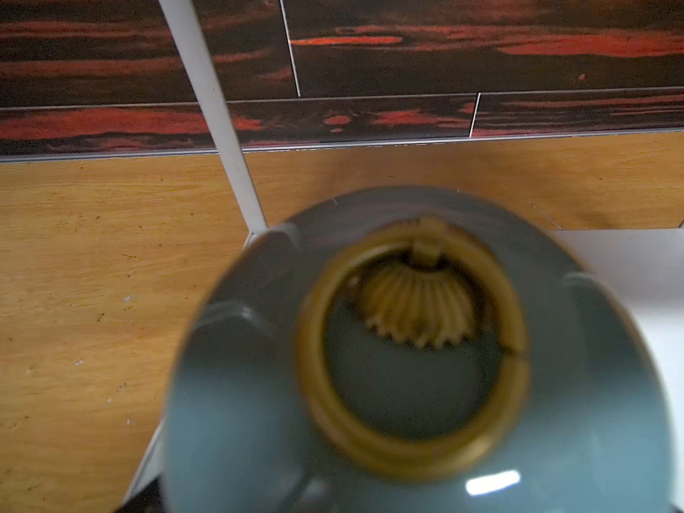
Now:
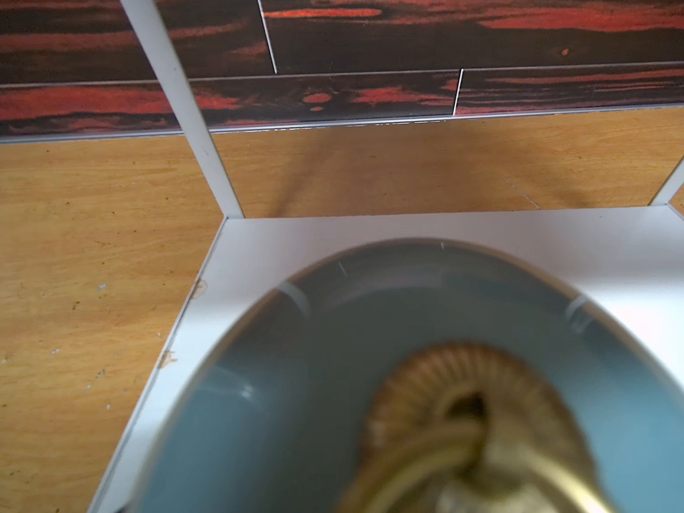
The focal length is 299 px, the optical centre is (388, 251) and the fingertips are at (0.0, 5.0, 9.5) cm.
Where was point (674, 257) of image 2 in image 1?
out of view
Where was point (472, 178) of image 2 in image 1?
[491, 198]
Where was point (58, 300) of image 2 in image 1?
[84, 312]
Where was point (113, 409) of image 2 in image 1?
[133, 424]
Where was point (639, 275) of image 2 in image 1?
[675, 300]
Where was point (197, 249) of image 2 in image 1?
[221, 263]
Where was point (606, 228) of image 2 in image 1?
[635, 249]
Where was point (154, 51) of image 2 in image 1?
[196, 72]
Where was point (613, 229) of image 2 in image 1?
[643, 251]
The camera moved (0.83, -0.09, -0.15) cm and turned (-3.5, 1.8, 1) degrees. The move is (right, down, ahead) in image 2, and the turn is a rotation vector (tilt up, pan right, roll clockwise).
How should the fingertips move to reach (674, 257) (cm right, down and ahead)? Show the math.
In image 1: out of view, so can't triangulate
Estimated depth ~ 16.5 cm
Right of the camera = (x - centre x) * depth / focal length = (674 - 388) * 16.5 / 299 = 15.8 cm
Down from the camera = (y - centre y) * depth / focal length = (257 - 251) * 16.5 / 299 = 0.3 cm
Offset = (right, down, depth) - fingertips = (15.8, 0.3, 16.5) - (0.0, 5.0, 9.5) = (15.8, -4.7, 7.0) cm
Between the fingers? no
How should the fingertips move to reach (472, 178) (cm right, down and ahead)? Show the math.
In image 1: (491, 198)
Lens distortion: small
With the camera's turn undone = (491, 198) rotated by (3.5, -1.8, -1) degrees = (481, 178)
Disparity in x = 481 - 472 = 9 px, too small to triangulate
Estimated depth ~ 27.4 cm
Right of the camera ~ 7.7 cm
Down from the camera ~ -6.3 cm
Offset = (right, down, depth) - fingertips = (7.7, -6.3, 27.4) - (0.0, 5.0, 9.5) = (7.7, -11.3, 17.9) cm
Between the fingers? no
